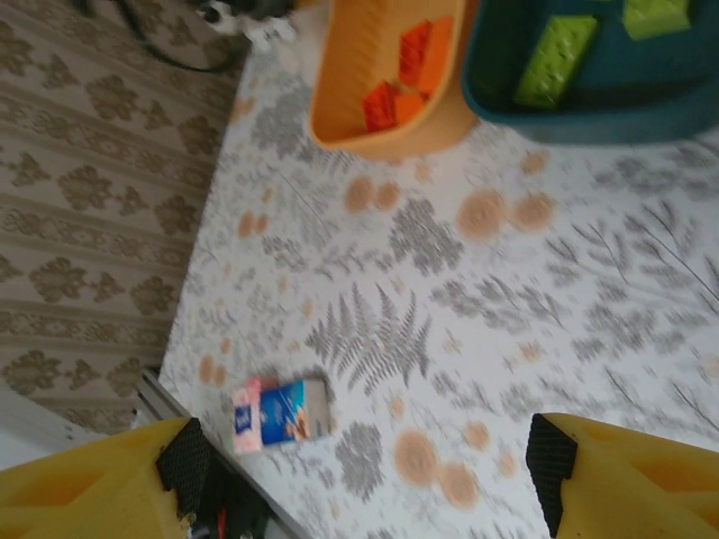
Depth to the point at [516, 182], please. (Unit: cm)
32.4 cm.
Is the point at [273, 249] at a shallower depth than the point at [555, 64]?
nope
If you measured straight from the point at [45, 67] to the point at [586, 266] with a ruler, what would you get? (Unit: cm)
Approximately 71.0 cm.
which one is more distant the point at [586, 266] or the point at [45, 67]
the point at [45, 67]
